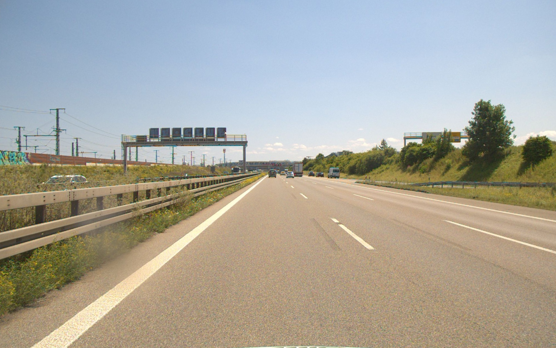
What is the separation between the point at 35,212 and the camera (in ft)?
25.1

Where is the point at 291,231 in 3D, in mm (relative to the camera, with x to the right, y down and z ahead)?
(341, 1407, 12325)

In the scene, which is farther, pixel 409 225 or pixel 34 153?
pixel 34 153

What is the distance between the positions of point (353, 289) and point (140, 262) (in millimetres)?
3680

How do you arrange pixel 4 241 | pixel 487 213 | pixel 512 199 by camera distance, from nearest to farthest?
pixel 4 241 → pixel 487 213 → pixel 512 199

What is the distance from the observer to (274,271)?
288 inches

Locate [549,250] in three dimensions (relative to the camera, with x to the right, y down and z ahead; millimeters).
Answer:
(5531, 1475, 9638)

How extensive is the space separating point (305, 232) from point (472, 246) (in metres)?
4.00

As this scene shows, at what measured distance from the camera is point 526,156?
5468 cm

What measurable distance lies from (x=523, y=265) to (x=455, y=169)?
66684mm

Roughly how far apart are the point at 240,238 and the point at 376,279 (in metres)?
4.79

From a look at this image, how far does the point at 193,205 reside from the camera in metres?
16.6

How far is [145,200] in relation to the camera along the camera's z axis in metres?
12.4

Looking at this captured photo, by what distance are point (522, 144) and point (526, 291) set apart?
54694 mm

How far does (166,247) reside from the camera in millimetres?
9548

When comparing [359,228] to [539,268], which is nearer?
[539,268]

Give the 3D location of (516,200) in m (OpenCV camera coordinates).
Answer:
(12.79, 1.37, 25.33)

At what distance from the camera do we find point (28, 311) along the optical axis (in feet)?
17.1

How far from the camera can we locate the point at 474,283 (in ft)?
21.7

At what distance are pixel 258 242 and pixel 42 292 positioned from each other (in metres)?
5.29

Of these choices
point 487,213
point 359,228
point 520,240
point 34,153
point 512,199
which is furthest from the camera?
point 34,153

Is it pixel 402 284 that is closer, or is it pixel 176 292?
pixel 176 292

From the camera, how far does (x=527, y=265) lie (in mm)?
7958
